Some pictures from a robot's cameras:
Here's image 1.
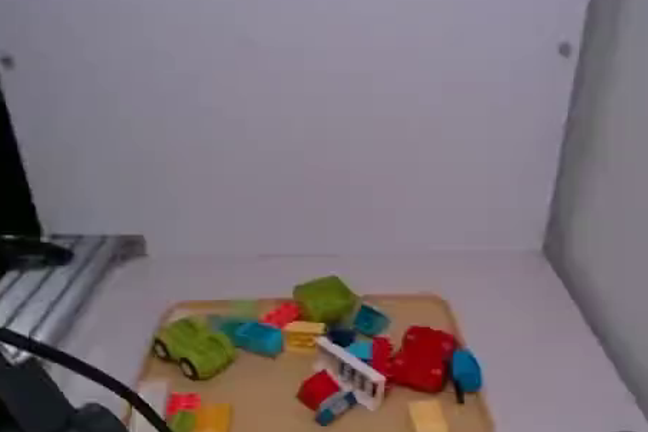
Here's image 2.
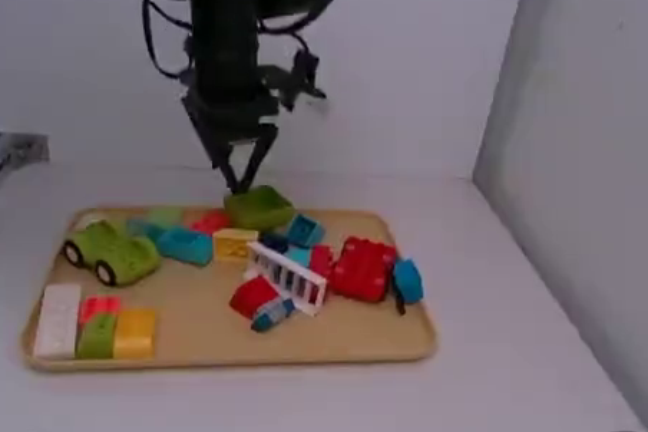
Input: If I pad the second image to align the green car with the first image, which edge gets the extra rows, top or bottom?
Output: top
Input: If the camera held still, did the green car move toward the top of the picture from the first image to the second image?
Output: yes
